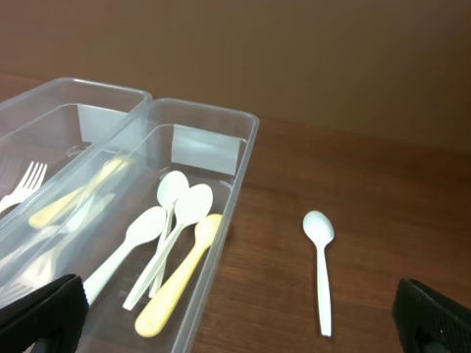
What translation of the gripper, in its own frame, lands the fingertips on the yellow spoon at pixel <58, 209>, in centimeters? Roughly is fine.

18 cm left; 9 cm down; 20 cm forward

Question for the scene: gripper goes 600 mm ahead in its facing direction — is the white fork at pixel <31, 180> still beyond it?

nope

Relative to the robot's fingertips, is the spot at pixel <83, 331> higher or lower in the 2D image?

lower

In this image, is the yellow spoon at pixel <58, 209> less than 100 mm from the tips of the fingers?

nope

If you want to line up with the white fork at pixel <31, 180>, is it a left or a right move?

left

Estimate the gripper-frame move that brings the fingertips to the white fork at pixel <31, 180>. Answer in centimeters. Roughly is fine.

25 cm left; 9 cm down; 27 cm forward

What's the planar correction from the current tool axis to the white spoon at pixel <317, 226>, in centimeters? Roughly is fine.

9 cm right; 14 cm down

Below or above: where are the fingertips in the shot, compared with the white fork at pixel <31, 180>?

below

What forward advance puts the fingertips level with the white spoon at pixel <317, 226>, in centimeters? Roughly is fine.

25 cm

